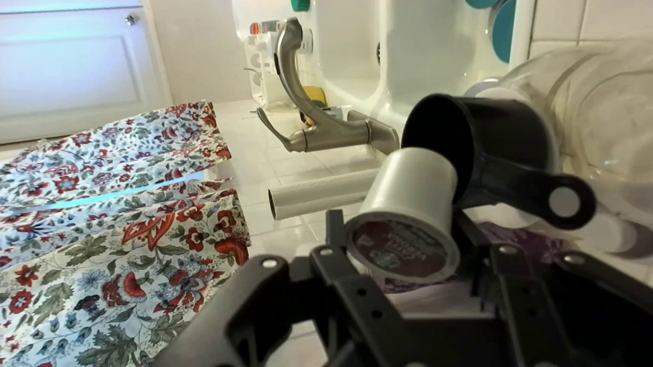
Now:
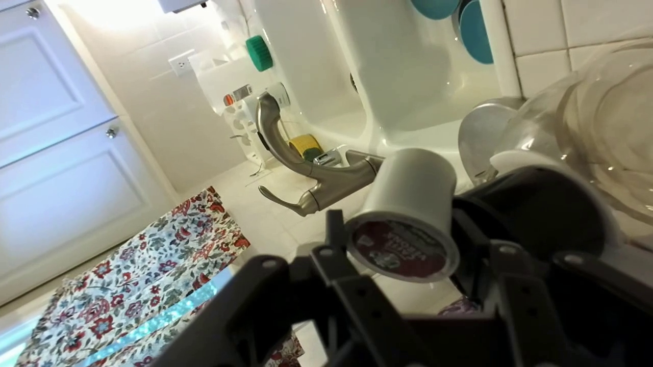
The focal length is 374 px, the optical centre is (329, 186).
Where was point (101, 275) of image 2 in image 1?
[78, 143]
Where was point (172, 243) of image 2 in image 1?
[156, 138]
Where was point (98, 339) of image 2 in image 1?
[58, 194]
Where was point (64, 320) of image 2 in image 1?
[30, 171]
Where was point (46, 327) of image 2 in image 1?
[10, 172]
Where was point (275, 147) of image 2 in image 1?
[286, 73]
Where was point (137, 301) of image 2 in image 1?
[107, 172]
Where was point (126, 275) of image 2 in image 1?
[103, 152]
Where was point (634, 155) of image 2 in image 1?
[600, 152]
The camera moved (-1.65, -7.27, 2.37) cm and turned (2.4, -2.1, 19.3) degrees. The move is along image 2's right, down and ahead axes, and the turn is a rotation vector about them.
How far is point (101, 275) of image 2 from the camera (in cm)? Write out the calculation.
Match in image 1: (78, 143)
Lens distortion: small
Without the rotation = (78, 143) rotated by (-2.4, 2.1, -19.3) degrees = (100, 240)
Disparity in y = 240 - 275 = -35 px
Pixels from centre = 240 - 186 = 54 px
Depth = (focal length × move down - pixels from centre × move ahead) / disparity = (374 × (-7.27) - 54 × 2.37) / (-35) = (-2718.98 - 127.98) / (-35) = -2846.96 / (-35) = 81.3 cm
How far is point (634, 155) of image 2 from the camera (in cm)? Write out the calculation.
Match in image 1: (600, 152)
Lens distortion: small
Without the rotation = (600, 152) rotated by (-2.4, 2.1, -19.3) degrees = (594, 75)
Disparity in y = 75 - 155 = -80 px
Pixels from centre = 75 - 186 = -111 px
Depth = (focal length × move down - pixels from centre × move ahead) / disparity = (374 × (-7.27) - (-111) × 2.37) / (-80) = (-2718.98 - (-263.07)) / (-80) = -2455.91 / (-80) = 30.7 cm
